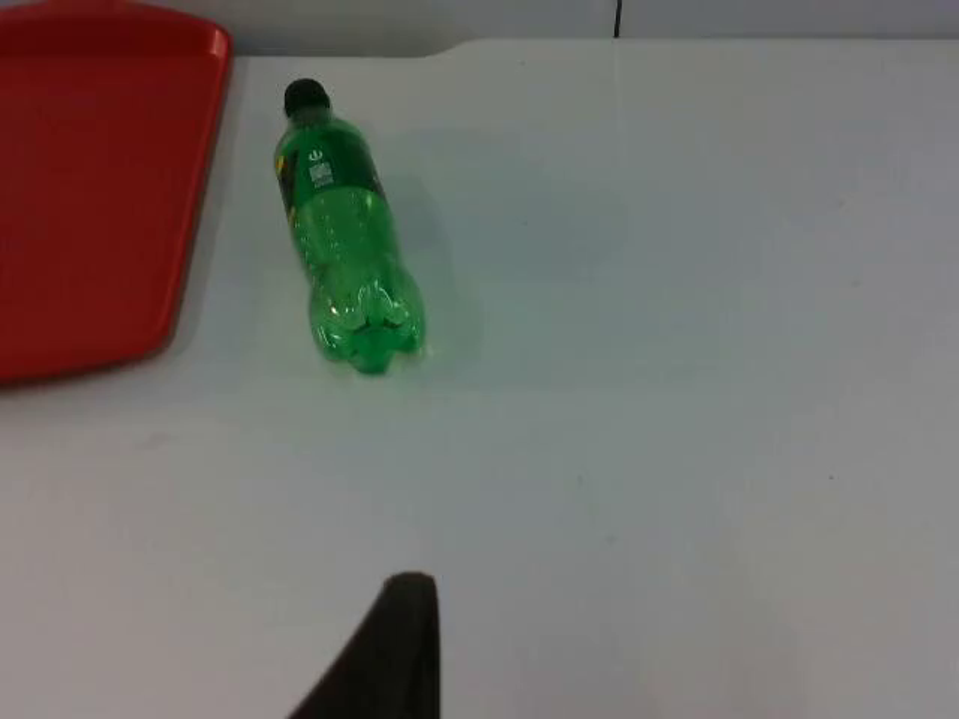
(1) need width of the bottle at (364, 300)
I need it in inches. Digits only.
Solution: 2.2
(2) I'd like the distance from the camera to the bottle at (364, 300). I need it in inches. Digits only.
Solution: 18.8
